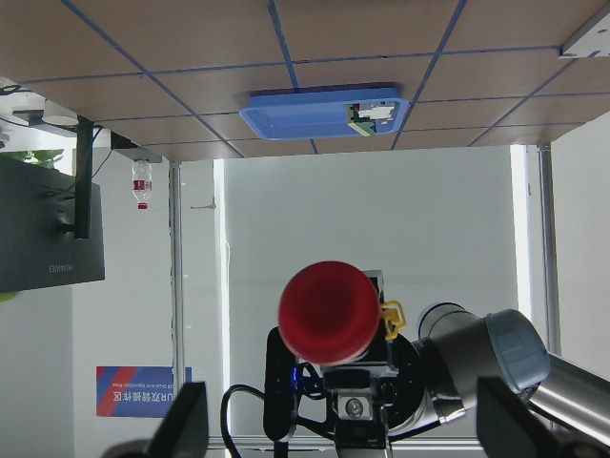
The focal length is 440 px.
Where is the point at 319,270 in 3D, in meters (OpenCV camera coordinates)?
(0.006, 0.021, 0.221)

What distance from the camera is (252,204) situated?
8.745ft

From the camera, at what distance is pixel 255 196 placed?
266.3cm

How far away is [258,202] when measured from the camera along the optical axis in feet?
8.73

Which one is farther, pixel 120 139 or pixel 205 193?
pixel 205 193

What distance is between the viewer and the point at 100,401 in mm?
2711

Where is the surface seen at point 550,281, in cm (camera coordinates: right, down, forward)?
(75.1, 16.0, 136.5)

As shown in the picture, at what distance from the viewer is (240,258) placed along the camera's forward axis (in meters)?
2.68

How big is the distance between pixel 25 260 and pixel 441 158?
2.14 metres

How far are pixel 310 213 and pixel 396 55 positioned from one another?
1.94 meters

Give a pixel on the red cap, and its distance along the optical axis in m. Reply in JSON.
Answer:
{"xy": [328, 311], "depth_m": 0.212}

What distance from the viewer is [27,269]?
1065 mm

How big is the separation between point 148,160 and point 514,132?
1.13m

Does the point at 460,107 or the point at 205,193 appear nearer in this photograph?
the point at 460,107

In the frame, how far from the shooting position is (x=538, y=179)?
141.2cm

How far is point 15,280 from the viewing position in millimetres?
1027

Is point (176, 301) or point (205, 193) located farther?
point (205, 193)

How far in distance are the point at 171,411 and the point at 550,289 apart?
147.3cm
